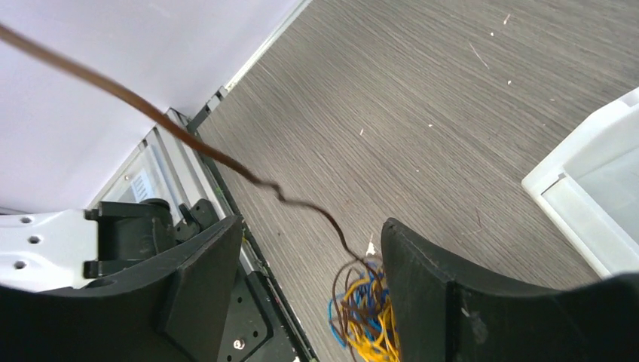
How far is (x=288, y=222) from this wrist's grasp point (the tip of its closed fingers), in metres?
0.207

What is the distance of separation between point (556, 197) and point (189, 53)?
0.508m

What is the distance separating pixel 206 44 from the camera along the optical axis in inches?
20.09

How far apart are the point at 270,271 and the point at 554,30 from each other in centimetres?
34.3

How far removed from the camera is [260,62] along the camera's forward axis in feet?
1.517

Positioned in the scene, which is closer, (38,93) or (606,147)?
(606,147)

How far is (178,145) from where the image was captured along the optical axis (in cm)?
50.1

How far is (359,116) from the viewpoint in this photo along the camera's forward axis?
0.348 meters

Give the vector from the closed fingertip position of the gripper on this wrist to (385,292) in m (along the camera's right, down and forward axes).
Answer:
(0.062, 0.073, 0.126)

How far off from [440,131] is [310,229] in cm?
15.7

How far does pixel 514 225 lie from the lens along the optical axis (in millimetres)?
245

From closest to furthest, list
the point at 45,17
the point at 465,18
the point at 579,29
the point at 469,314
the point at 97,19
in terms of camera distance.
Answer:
the point at 469,314 < the point at 579,29 < the point at 465,18 < the point at 45,17 < the point at 97,19

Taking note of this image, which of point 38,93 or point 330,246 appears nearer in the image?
point 330,246

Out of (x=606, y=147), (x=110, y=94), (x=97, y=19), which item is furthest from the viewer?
(x=110, y=94)

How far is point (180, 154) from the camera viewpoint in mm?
490

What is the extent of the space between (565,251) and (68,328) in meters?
0.276

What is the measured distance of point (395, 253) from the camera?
0.405 feet

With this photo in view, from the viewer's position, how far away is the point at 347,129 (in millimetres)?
350

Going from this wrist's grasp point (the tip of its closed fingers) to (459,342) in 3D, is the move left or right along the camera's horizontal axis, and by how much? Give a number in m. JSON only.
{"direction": "right", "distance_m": 0.034}

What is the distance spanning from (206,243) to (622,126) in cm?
22.2

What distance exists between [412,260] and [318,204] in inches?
9.40

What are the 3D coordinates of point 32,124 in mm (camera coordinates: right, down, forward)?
(-399, -85, 455)

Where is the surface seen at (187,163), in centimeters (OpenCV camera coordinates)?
(-18.7, -3.2, 47.5)

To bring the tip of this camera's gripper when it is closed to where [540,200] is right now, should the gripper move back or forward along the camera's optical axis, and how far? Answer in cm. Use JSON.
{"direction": "forward", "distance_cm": 6.4}

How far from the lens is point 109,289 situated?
66 mm

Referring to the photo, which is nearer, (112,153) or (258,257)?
(258,257)

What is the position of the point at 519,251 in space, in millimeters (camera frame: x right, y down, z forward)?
(150, 49, 238)
